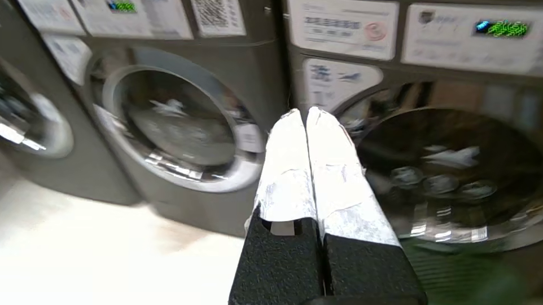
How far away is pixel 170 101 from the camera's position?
968 millimetres

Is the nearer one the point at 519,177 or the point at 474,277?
the point at 519,177

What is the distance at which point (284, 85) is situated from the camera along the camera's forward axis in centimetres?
84.0

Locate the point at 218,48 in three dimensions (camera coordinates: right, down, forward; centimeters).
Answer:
(-11.4, -22.5, 77.6)

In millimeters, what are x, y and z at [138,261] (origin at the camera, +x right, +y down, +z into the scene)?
(-508, 414, 1411)

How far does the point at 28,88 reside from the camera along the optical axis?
1154 mm

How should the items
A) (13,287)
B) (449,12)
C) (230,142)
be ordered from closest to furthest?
(449,12)
(230,142)
(13,287)

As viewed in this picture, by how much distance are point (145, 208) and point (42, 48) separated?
771 mm

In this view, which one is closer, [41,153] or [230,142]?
[230,142]

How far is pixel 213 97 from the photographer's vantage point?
89.6cm

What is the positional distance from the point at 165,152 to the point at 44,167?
0.754 m

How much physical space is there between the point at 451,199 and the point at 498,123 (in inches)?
10.16

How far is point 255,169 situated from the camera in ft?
3.497

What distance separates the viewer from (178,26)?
2.492 ft

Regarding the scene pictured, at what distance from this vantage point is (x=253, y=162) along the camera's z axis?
1.038m

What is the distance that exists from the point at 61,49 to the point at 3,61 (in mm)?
289

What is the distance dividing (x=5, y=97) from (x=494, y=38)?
4.778 ft

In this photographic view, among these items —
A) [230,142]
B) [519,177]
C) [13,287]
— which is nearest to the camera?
[519,177]

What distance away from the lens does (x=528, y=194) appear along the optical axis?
2.486ft

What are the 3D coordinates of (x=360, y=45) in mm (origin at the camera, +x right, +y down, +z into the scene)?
(154, -187, 626)

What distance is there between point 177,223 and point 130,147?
42.8 centimetres

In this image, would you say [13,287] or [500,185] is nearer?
[500,185]

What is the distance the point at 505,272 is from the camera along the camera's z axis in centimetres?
98.4
